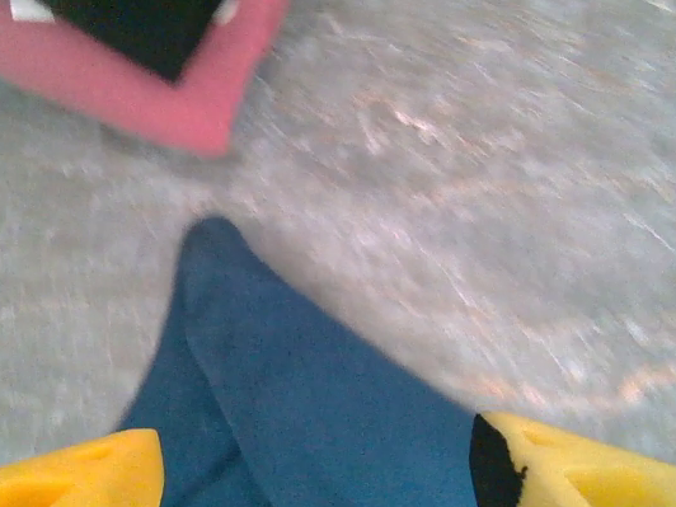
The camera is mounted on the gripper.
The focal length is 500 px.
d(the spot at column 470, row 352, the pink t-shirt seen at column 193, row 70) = 0.17 m
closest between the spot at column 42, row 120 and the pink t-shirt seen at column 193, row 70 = the pink t-shirt seen at column 193, row 70
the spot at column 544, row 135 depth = 0.24 m
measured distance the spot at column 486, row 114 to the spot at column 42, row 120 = 0.20 m
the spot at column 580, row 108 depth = 0.24 m
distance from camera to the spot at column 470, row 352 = 0.24 m
